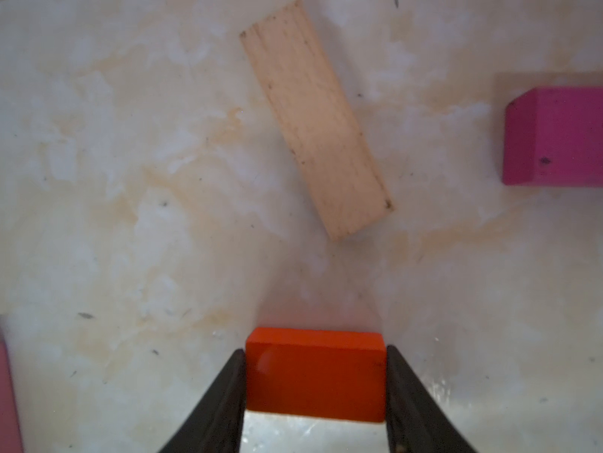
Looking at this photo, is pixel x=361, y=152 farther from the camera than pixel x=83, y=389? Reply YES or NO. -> NO
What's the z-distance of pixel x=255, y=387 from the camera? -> Approx. 3.6 inches
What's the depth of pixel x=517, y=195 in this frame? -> Approx. 3.7 inches
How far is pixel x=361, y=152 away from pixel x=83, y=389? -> Approx. 5.9 inches
